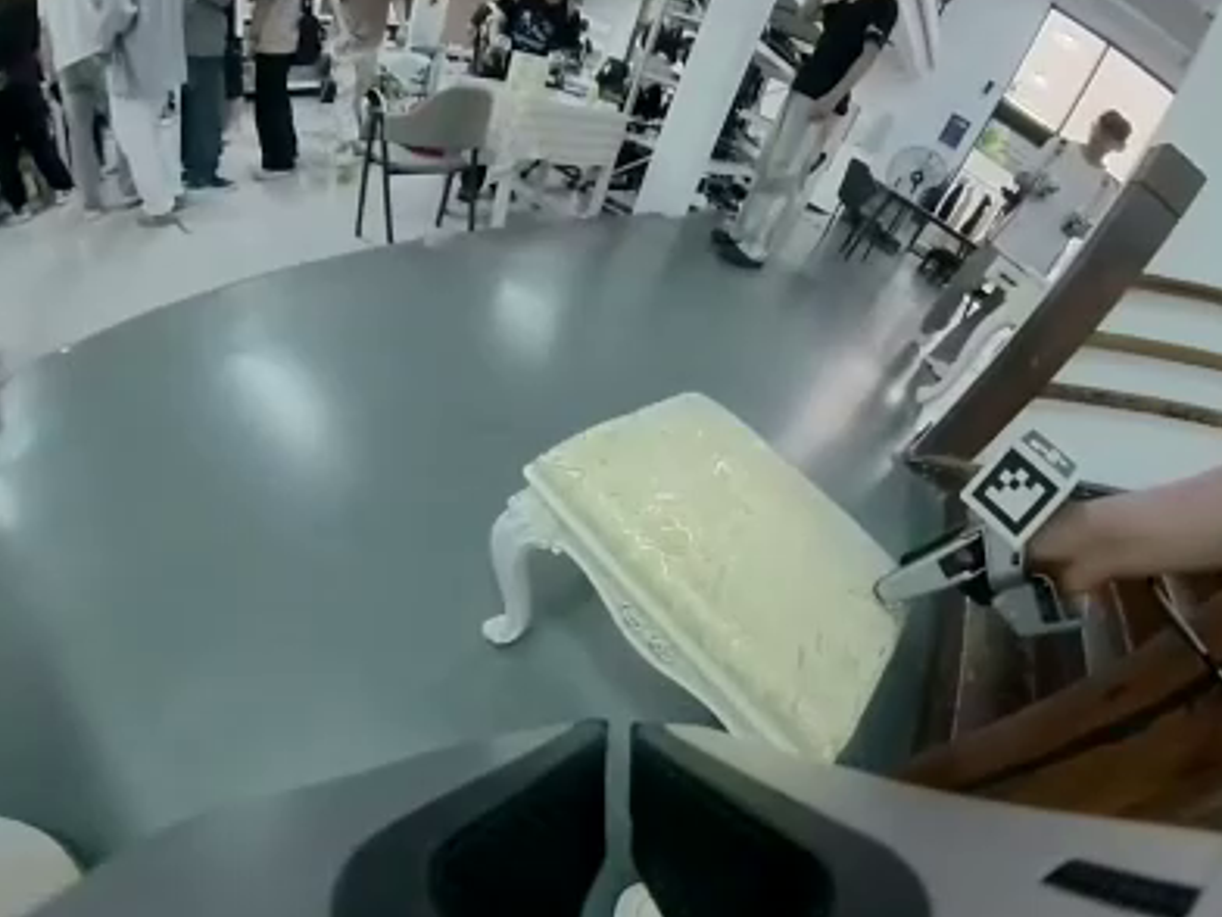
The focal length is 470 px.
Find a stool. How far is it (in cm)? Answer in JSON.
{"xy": [709, 544], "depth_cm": 40.2}
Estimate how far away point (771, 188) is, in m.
2.09
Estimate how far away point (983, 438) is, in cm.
132.6
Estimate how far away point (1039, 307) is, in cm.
106.7
